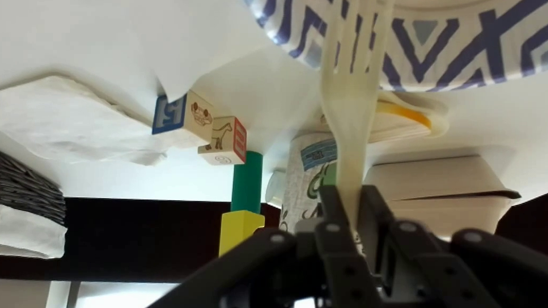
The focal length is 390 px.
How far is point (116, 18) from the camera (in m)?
0.205
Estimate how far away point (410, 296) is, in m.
0.106
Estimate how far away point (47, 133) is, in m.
0.345
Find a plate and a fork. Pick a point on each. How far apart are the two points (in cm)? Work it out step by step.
Plate: at (482, 34), depth ~ 17.7 cm
Fork: at (350, 83), depth ~ 16.8 cm
Difference across the image ~ 6.6 cm
Depth difference = 17.7 - 16.8 = 0.9 cm
Distance = sqrt(difference across the image**2 + depth difference**2) = sqrt(6.6**2 + 0.9**2) = 6.7 cm
